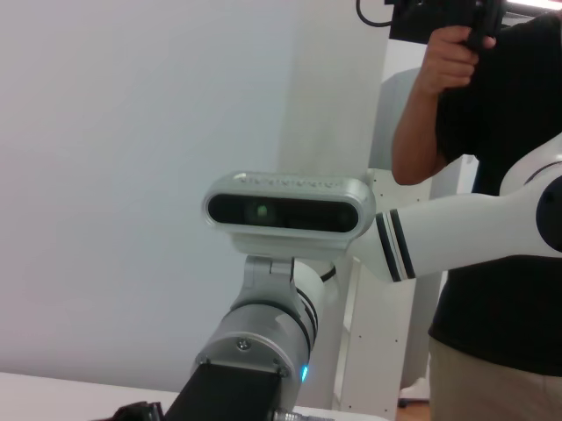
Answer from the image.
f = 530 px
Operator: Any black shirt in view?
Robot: yes
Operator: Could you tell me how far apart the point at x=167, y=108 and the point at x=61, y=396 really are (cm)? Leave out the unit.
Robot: 38.6
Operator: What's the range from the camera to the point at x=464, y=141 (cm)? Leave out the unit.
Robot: 80.9
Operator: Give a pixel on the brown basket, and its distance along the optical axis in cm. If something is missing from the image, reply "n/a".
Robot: n/a
